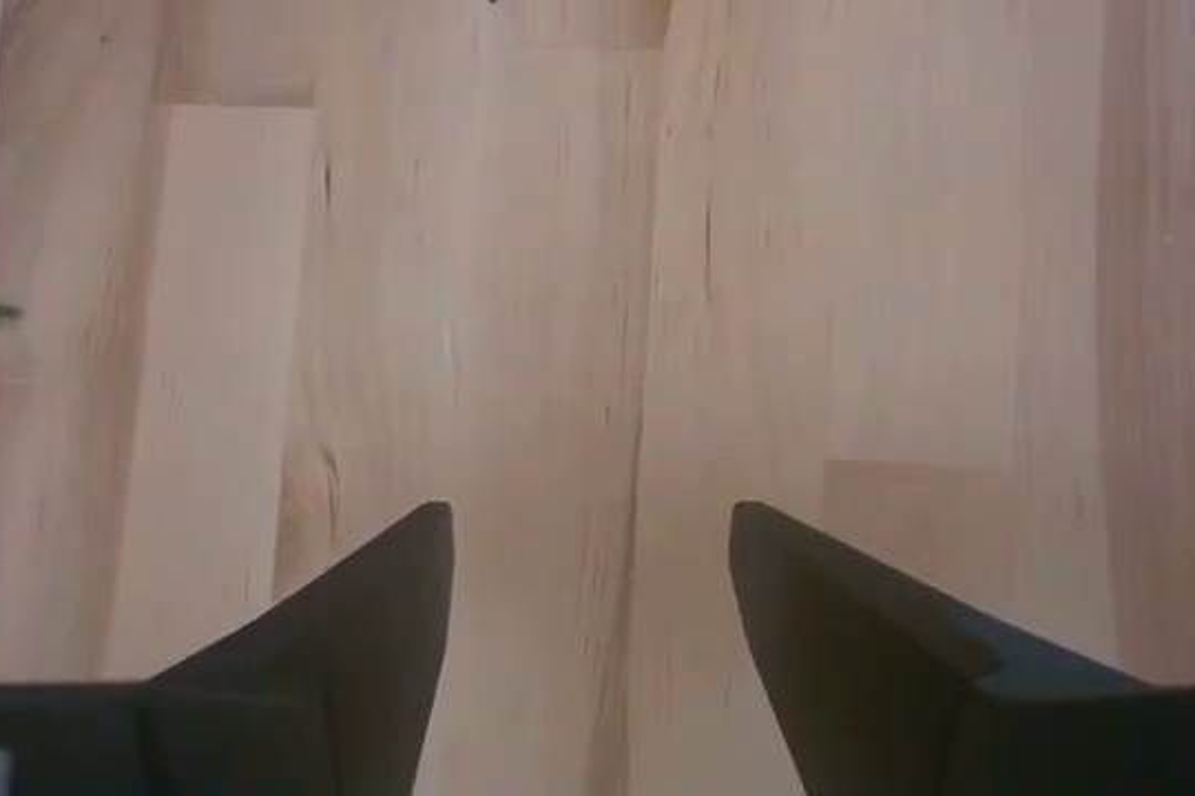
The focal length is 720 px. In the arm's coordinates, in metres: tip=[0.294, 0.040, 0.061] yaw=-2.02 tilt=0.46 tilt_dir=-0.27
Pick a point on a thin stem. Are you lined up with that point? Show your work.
Thin stem: pixel (1, 310)
Where the gripper would land: (602, 503)
Error right in the image ≈ -0.167 m
Error up in the image ≈ 0.052 m
Image right, in the arm's axes = (cos(yaw), sin(yaw)) = (cos(-2.02), sin(-2.02)) = (-0.434, -0.901)
Image up, in the arm's axes = (-sin(yaw), cos(yaw)) = (0.901, -0.434)
Move = error right · image right + error up · image up = -0.167 · (-0.434, -0.901) + 0.052 · (0.901, -0.434) = (0.119, 0.128) m
Goal = tip + move = (0.294, 0.040) + (0.119, 0.128) = (0.413, 0.168) m
Distance to move = √(0.119² + 0.128²) = 0.175 m
Lined up (within 0.02 m)? 0.175 ≥ 0.02, so no
